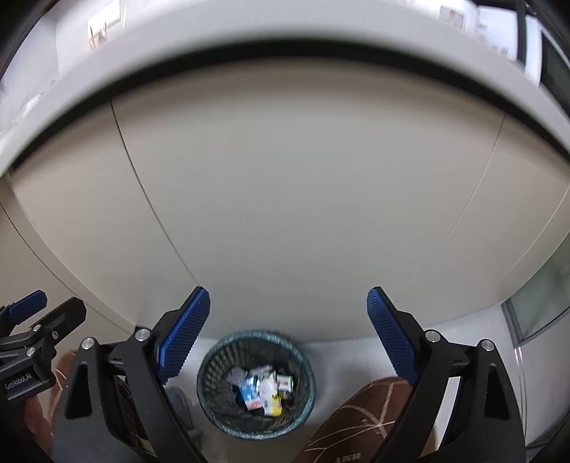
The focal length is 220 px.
(1) Is the point at (264, 398) or is the point at (461, 243) the farther one from the camera?
Solution: the point at (264, 398)
(2) Is the point at (133, 103) or is the point at (232, 347) the farther one from the camera?
Solution: the point at (232, 347)
(3) Is the point at (157, 176) or is the point at (156, 108) the farther one from the camera?
Solution: the point at (157, 176)
(4) For this image, determine the depth of the point at (283, 75). I need it in inches. Round it.
Solution: 5 in
(5) how far is the point at (232, 347) from the point at (283, 75) in real life
I need it in inches. Round it.
Solution: 22 in
(6) Based on this photo, what's the distance between the point at (133, 103) and the point at (157, 176)? I need it in inches. Round it.
Solution: 3 in
